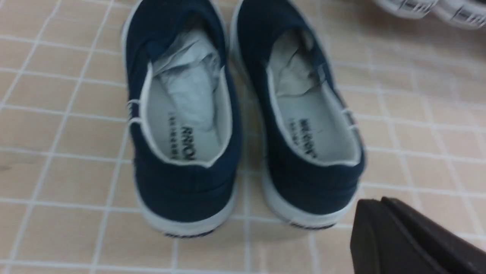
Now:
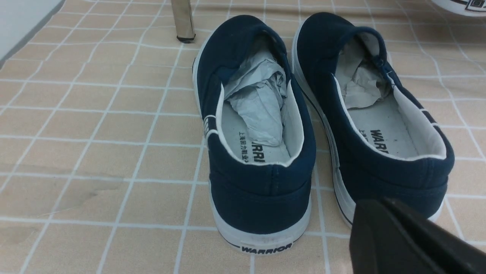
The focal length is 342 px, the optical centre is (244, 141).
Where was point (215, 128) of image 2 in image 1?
[138, 115]
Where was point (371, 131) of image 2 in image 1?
[300, 120]
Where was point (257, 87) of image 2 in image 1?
[190, 67]
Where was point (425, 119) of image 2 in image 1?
[345, 122]
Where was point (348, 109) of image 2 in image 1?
[280, 96]
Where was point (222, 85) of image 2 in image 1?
[151, 63]
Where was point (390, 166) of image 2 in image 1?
[308, 167]
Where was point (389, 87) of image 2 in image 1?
[319, 81]
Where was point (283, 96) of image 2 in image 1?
[216, 79]
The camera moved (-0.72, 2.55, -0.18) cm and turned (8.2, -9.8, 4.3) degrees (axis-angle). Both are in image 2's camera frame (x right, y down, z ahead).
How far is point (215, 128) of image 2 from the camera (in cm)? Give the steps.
Same point in image 1: (138, 115)
Lens distortion: small
Without the rotation = (138, 115) rotated by (-8.2, 9.8, -4.3) degrees = (200, 170)
Shift in y = 170 - 128 = 42 px
Pixels from centre = 170 - 141 = 29 px
Depth = (focal length * move down - pixels from centre * move ahead) / shift = (342 * 2.55 - 29 * (-0.18)) / 42 = (872.1 - (-5.22)) / 42 = 877.32 / 42 = 20.9 cm
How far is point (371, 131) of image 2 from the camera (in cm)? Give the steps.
Same point in image 1: (300, 120)
Lens distortion: small
Without the rotation = (300, 120) rotated by (-8.2, 9.8, -4.3) degrees = (363, 163)
Shift in y = 163 - 131 = 32 px
Pixels from centre = 163 - 141 = 22 px
Depth = (focal length * move down - pixels from centre * move ahead) / shift = (342 * 2.55 - 22 * (-0.18)) / 32 = (872.1 - (-3.96)) / 32 = 876.06 / 32 = 27.4 cm
